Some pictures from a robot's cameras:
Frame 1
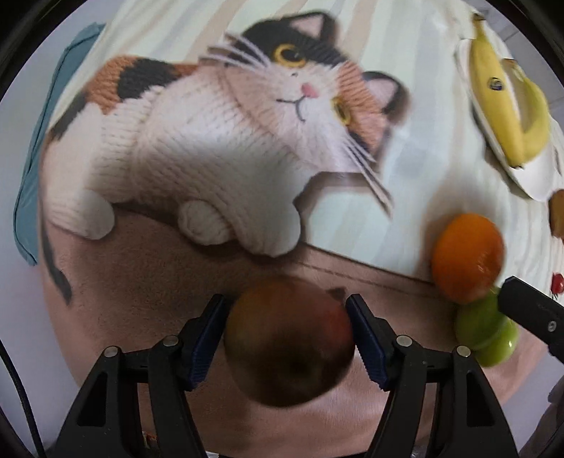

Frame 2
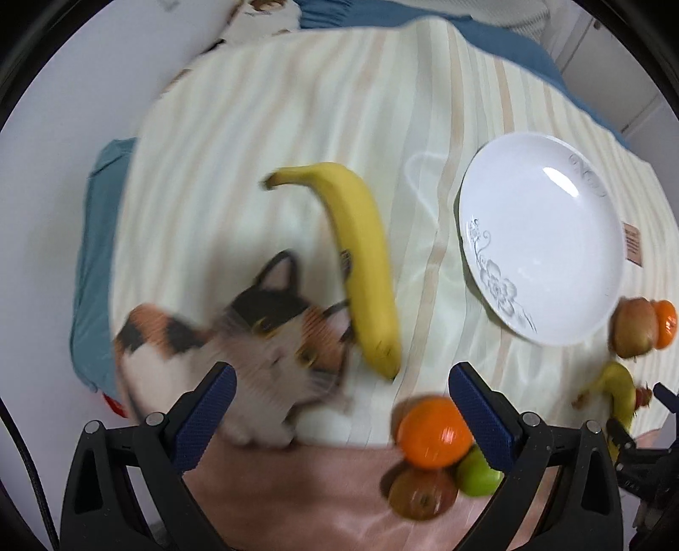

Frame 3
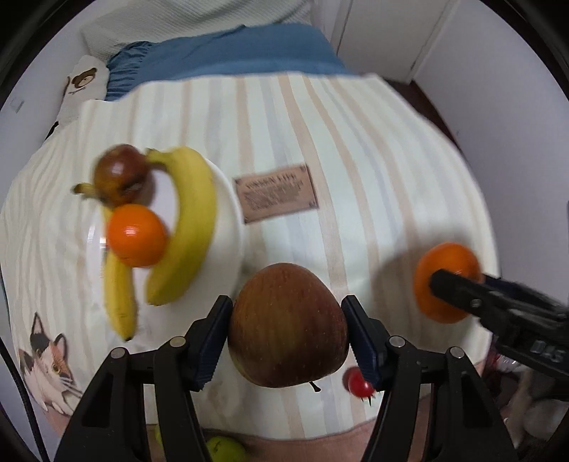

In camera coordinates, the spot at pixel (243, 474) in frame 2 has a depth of 7 inches.
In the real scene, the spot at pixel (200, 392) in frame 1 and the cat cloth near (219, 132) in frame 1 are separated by 6 inches, point to point.
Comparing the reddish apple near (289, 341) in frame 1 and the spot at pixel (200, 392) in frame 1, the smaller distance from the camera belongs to the reddish apple near (289, 341) in frame 1.
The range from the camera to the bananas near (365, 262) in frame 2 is 7 inches.
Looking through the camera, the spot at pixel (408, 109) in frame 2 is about 8 inches away.
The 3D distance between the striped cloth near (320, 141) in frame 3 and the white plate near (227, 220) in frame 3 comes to 5 inches.
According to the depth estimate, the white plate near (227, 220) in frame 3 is 7 inches from the camera.
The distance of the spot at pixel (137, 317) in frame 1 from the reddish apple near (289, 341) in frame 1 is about 3 inches.
